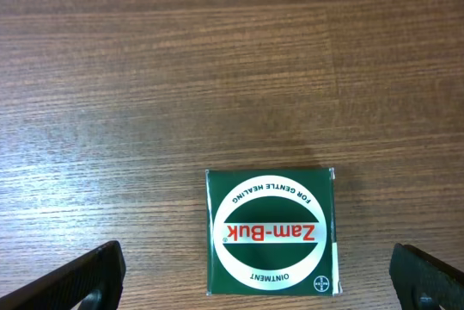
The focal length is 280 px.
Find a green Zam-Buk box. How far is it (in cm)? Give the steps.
Location: (271, 232)
Edge pixels: (207, 232), (335, 231)
Span in the image = √((335 − 207)² + (232 − 231)²) = 128 px
True span ≈ 6.6 cm
Depth = focal length × true span / span in the image = 280 × 6.6 / 128 = 14.4 cm
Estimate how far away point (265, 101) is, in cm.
17.6
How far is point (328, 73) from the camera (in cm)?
17.6
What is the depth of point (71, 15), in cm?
18.6
